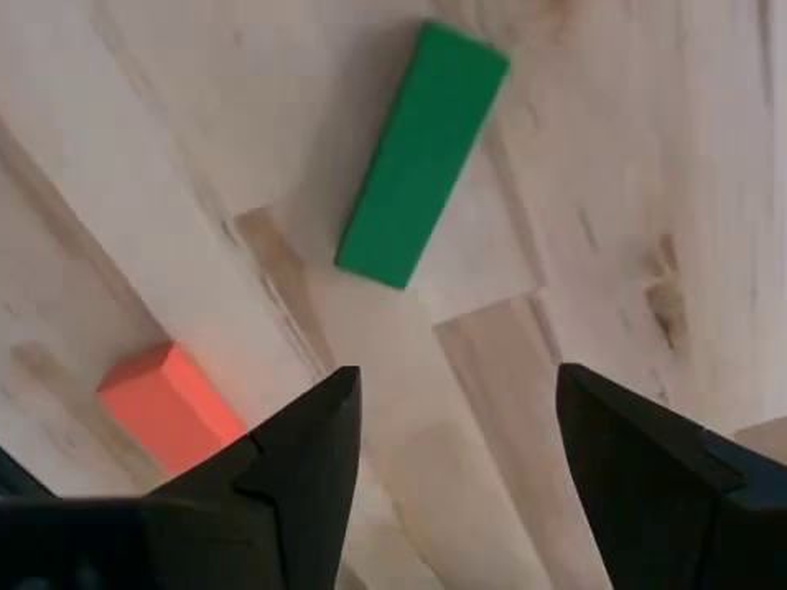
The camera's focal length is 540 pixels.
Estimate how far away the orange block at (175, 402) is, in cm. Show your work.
Real size ≈ 3.5 cm
Edges: (134, 436), (206, 378)
Apparent size = √((206 − 134)² + (436 − 378)²) = 92 px
Depth = focal length × real size ÷ apparent size = 540 × 3.5 ÷ 92 = 20.5 cm
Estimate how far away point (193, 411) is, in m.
0.194
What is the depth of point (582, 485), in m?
0.093
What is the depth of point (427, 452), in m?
0.234
